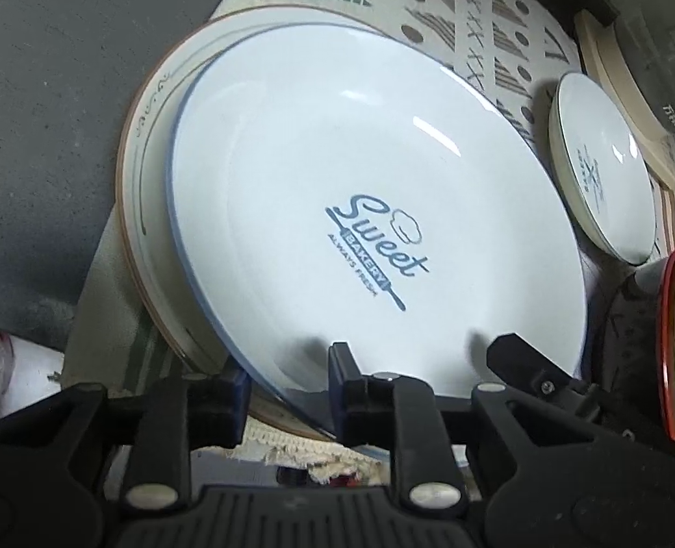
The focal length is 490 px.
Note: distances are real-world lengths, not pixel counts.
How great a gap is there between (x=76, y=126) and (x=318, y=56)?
4.33 inches

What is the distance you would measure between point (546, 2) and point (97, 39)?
1.455 ft

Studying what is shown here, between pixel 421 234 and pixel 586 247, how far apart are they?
0.691 ft

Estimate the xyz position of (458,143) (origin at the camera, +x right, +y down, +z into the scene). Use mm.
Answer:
(62, -65, 234)

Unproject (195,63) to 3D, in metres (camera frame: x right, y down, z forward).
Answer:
(-0.054, -0.081, 0.168)

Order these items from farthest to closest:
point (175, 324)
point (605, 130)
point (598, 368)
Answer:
1. point (605, 130)
2. point (598, 368)
3. point (175, 324)

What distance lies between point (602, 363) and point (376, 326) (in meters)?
0.21

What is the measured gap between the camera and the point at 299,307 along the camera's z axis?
174 millimetres

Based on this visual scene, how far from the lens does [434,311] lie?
0.683 ft

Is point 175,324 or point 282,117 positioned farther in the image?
point 282,117

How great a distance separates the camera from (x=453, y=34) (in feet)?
1.04

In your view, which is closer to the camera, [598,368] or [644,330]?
[644,330]

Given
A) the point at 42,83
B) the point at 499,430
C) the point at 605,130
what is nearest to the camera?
the point at 499,430

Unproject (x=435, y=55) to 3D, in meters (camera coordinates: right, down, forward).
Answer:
(0.069, -0.146, 0.299)

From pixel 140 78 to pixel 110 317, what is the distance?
0.11 meters

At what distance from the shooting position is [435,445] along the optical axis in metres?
0.08

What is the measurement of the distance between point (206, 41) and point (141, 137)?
0.05 meters

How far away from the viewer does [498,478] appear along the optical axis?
0.248ft

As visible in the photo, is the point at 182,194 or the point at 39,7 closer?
the point at 182,194

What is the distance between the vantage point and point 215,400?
0.10 metres

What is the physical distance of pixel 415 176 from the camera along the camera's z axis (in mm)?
224

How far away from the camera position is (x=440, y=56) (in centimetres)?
30.2

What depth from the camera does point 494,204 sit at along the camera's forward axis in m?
0.24
